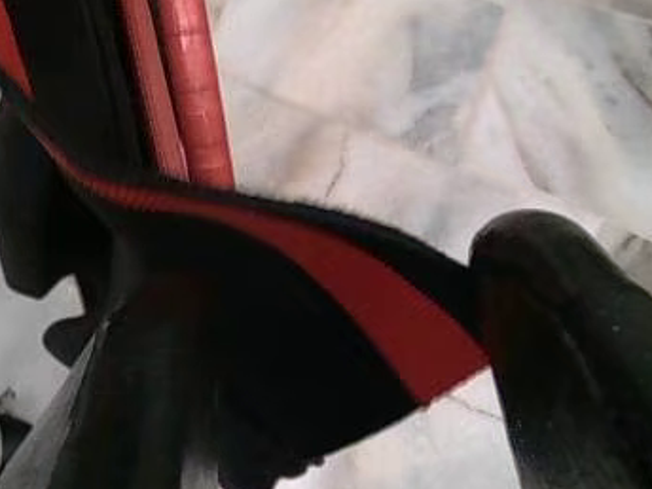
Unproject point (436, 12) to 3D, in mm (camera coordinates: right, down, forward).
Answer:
(151, -319, 1078)

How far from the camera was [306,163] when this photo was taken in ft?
3.184

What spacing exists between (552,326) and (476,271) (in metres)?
0.019

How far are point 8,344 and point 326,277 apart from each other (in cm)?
80.7

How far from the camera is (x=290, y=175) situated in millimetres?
962

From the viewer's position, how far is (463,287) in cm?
9.6

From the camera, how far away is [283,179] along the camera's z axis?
3.145 feet

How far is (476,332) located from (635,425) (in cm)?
3.4

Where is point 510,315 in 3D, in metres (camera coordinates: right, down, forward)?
(0.021, 0.008, 0.088)

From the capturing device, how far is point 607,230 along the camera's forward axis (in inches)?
41.58

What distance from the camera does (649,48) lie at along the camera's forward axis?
1.154 m

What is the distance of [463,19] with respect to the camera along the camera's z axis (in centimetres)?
108.5

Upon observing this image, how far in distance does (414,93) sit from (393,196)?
5.87 inches

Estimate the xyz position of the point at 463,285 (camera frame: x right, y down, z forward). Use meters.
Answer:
(0.017, 0.005, 0.096)

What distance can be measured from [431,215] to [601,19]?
1.372 ft

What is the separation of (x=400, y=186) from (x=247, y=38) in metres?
0.275

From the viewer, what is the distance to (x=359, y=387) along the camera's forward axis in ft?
0.349

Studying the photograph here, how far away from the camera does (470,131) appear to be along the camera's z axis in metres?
1.042
